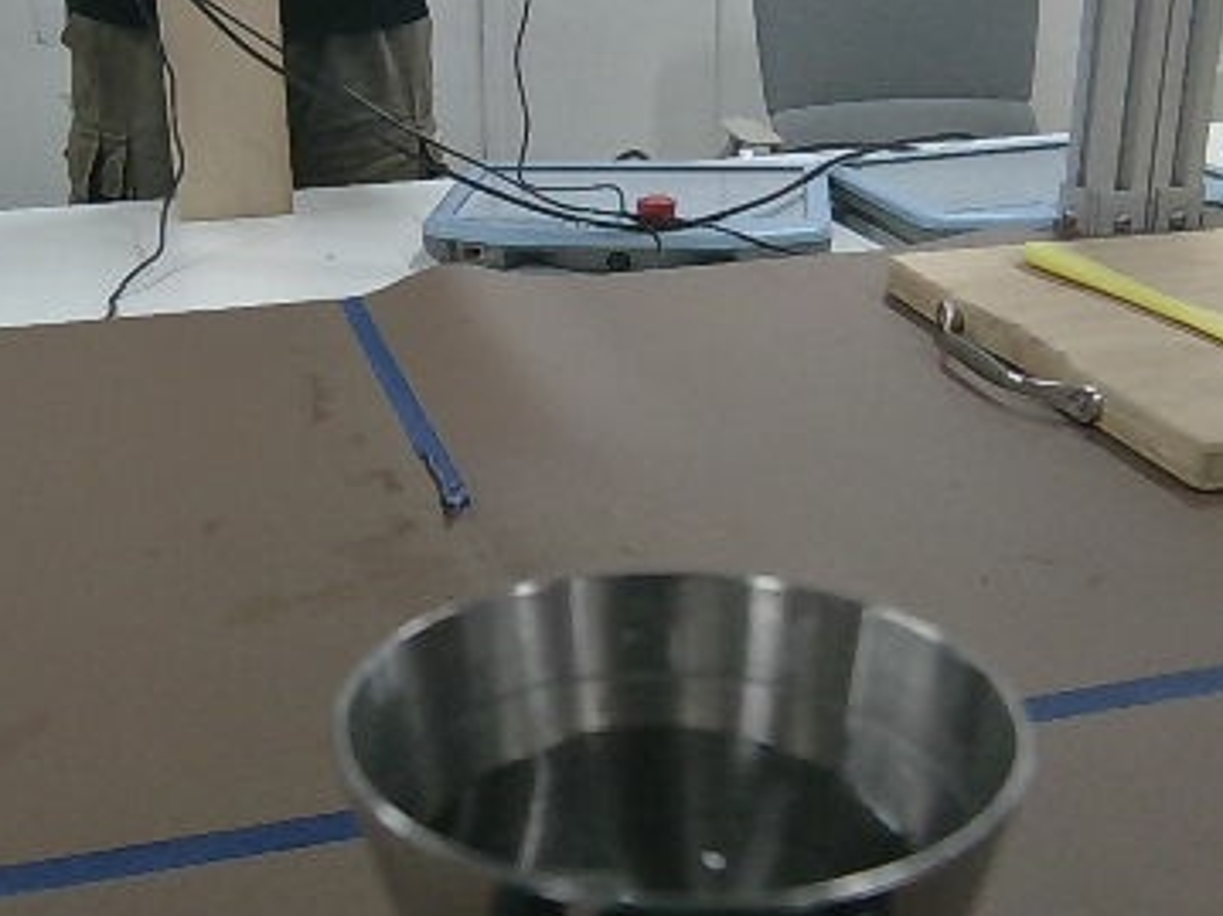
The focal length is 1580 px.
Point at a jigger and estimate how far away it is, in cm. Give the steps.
Pixel: (645, 904)
Edges: (386, 885), (976, 885)
Span in the image = 976 - 386 = 590 px
Real span: about 6.8 cm
Distance from the camera = focal length * real span / span in the image = 1580 * 6.8 / 590 = 18.2 cm
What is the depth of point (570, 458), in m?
0.545
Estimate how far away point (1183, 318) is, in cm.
61.2
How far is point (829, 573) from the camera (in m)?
0.462
